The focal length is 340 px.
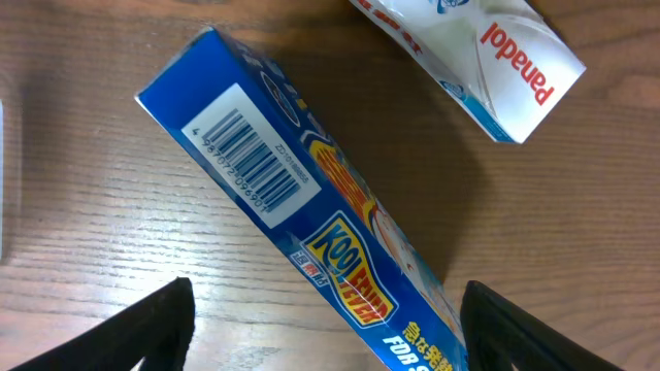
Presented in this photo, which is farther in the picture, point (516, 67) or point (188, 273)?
point (188, 273)

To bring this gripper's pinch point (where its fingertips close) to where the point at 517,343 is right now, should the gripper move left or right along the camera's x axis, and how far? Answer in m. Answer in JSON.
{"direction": "right", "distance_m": 0.039}

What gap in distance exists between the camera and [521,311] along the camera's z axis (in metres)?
0.07

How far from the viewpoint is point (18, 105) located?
0.17 m

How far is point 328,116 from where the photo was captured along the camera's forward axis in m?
0.18

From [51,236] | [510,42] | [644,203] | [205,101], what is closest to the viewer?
[205,101]

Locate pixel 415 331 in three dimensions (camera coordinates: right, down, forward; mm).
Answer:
(25, 43, 96)

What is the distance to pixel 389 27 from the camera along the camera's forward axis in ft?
0.54

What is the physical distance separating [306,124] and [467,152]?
116 millimetres

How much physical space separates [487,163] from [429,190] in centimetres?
3.8

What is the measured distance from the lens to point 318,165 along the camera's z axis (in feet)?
0.29

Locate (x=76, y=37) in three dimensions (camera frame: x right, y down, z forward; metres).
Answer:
(-0.125, -0.073, 0.166)

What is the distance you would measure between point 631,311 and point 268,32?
0.980ft

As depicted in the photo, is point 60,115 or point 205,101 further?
point 60,115

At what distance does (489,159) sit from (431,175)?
36mm

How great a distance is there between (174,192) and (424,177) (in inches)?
5.62

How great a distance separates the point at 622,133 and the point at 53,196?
1.092ft

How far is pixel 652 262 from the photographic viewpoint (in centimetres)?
22.3

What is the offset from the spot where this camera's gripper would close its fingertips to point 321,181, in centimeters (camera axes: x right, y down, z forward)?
(-0.1, -3.5, -0.7)

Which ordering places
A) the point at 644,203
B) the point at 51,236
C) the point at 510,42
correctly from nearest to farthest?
the point at 510,42 → the point at 51,236 → the point at 644,203

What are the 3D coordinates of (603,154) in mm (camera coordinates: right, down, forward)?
(171, -19, 205)

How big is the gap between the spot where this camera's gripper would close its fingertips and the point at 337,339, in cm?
13.6

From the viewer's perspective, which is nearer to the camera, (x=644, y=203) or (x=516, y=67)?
(x=516, y=67)

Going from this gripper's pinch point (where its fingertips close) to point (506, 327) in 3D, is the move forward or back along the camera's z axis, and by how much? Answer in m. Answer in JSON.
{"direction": "back", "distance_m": 0.023}

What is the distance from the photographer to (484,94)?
0.526ft

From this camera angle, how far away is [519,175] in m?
0.20

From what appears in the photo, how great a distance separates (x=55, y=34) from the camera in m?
0.17
